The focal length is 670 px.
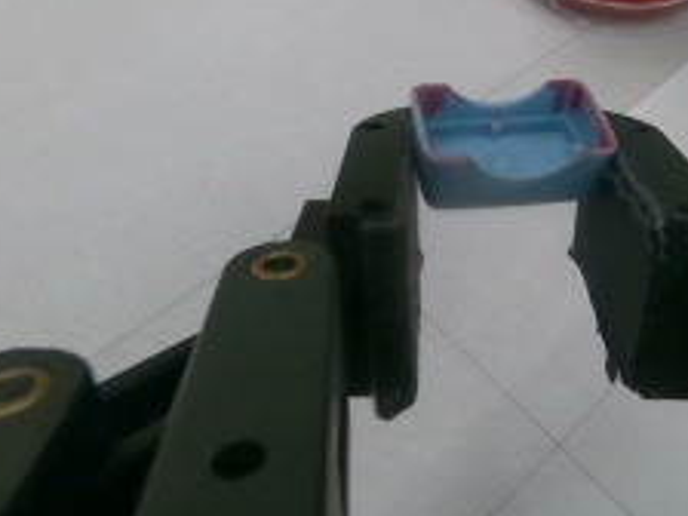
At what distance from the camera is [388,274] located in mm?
80

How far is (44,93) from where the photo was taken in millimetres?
230

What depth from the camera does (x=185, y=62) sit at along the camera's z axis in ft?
0.764

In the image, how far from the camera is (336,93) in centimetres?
21.8

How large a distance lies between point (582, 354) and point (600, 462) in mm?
27

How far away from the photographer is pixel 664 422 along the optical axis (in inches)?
5.88

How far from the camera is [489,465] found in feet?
0.491

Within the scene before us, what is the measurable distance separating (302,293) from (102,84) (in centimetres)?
18.3

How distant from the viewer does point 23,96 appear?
229 mm

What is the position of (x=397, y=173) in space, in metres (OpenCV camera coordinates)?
(0.007, -0.011, 0.087)

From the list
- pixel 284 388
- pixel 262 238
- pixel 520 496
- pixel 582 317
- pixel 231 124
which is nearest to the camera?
pixel 284 388

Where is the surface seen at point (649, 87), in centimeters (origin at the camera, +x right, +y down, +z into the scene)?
(10.2, -5.7, 20.8)

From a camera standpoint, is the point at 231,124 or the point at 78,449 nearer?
the point at 78,449

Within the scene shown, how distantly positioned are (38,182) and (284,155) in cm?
7.0

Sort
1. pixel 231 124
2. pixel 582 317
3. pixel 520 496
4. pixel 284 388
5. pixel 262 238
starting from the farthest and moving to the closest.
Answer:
pixel 231 124 > pixel 262 238 > pixel 582 317 > pixel 520 496 > pixel 284 388

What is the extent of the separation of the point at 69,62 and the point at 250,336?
7.94 inches

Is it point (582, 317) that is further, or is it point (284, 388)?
point (582, 317)

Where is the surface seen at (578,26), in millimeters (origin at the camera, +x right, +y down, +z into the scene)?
(84, -84, 227)

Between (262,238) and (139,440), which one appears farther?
(262,238)

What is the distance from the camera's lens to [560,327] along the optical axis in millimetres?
165

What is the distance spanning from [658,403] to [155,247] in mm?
137

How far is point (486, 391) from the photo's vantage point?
159 millimetres

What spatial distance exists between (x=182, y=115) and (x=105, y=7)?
6.6cm
